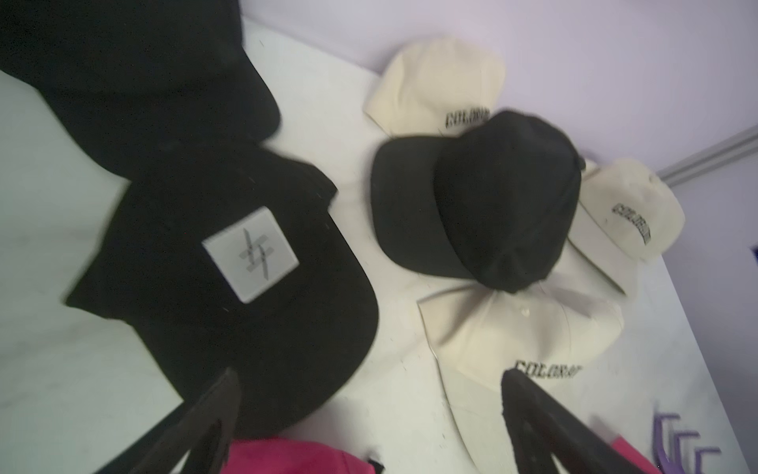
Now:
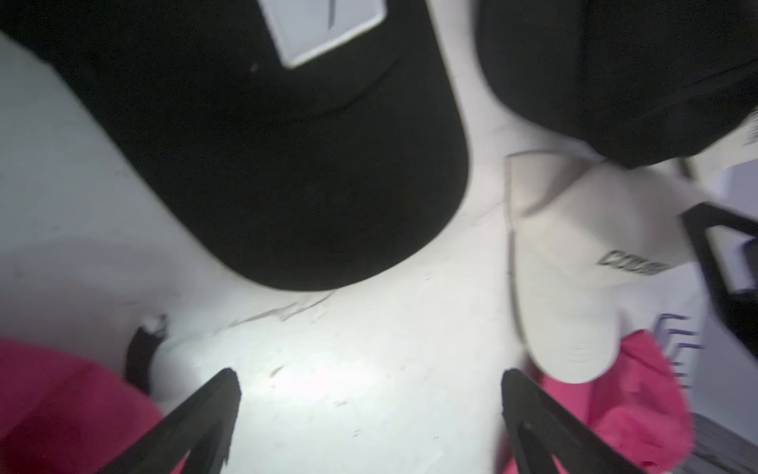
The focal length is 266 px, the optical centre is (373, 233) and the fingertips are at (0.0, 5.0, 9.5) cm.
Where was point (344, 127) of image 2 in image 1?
[281, 320]
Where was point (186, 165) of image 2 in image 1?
[189, 362]
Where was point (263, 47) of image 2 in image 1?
[231, 297]
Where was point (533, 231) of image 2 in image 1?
[451, 355]
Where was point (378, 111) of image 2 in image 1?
[303, 306]
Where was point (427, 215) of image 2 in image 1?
[343, 365]
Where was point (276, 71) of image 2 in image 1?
[239, 306]
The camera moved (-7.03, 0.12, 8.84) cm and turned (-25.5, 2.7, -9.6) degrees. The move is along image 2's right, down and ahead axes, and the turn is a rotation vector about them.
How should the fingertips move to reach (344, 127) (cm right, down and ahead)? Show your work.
In image 1: (281, 320)
Lens distortion: small
Without the rotation = (281, 320) rotated by (25.5, -2.7, 9.6) degrees = (266, 182)
Disparity in x = 266 − 344 = -78 px
Pixels from centre = 266 − 373 = -107 px
Depth = (focal length × move right − pixels from centre × move ahead) ÷ disparity = (266 × (-7.03) − (-107) × 8.84) ÷ (-78) = (-1869.98 − (-945.88)) ÷ (-78) = -924.1 ÷ (-78) = 11.8 cm
Right of the camera ≈ -1.3 cm
Down from the camera ≈ -4.4 cm
Offset = (right, down, depth) − fingertips = (-1.3, -4.4, 11.8) − (0.0, 5.0, 9.5) = (-1.3, -9.4, 2.3) cm
Would closing now pinch that exact spot? no
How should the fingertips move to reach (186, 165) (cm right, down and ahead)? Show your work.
In image 1: (189, 362)
Lens distortion: small, but non-square pixels can throw off triangulation
Depth by eye ≈ 10.8 cm
Right of the camera ≈ -7.6 cm
Down from the camera ≈ -2.6 cm
Offset = (right, down, depth) − fingertips = (-7.6, -2.6, 10.8) − (0.0, 5.0, 9.5) = (-7.6, -7.6, 1.3) cm
Would closing now pinch that exact spot? no
